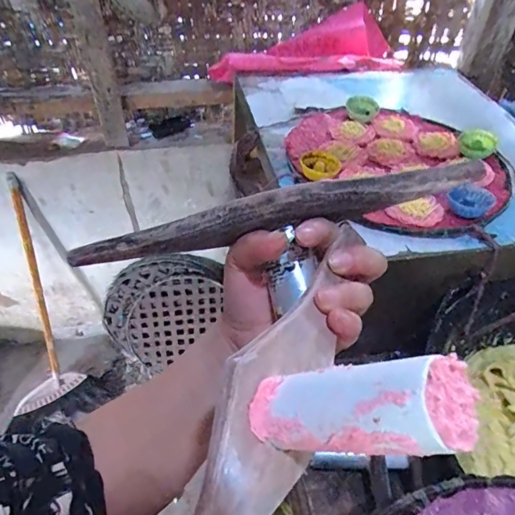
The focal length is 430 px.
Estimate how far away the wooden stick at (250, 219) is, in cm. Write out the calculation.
Edge pixels: (68, 256), (483, 168)
True span ~ 25.9 cm
Span in the image = sqrt((483 - 68)**2 + (256 - 168)**2) = 424 px
Depth = focal length * true span / span in the image = 430 * 25.9 / 424 = 26.3 cm
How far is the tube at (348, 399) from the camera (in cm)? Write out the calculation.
Edge pixels: (249, 422), (478, 399)
True span ~ 8.9 cm
Span in the image = sqrt((478 - 249)**2 + (422 - 399)**2) = 230 px
Depth = focal length * true span / span in the image = 430 * 8.9 / 230 = 16.6 cm
